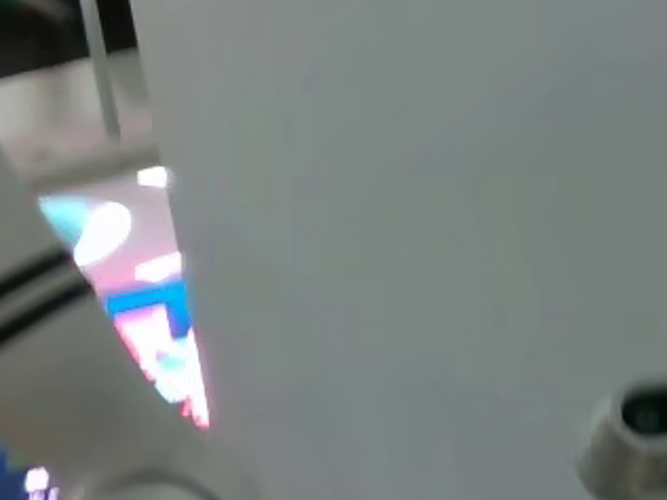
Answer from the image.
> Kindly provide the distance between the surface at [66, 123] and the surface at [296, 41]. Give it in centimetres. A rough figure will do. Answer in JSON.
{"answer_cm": 329}
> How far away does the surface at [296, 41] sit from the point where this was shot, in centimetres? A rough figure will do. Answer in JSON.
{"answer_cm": 80}
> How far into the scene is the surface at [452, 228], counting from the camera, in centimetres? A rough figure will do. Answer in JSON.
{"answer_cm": 76}
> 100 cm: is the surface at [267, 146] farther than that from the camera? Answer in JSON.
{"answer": false}
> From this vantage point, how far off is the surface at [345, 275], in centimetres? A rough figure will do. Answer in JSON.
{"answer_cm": 78}
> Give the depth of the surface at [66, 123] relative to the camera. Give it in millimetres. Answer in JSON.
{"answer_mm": 3990}
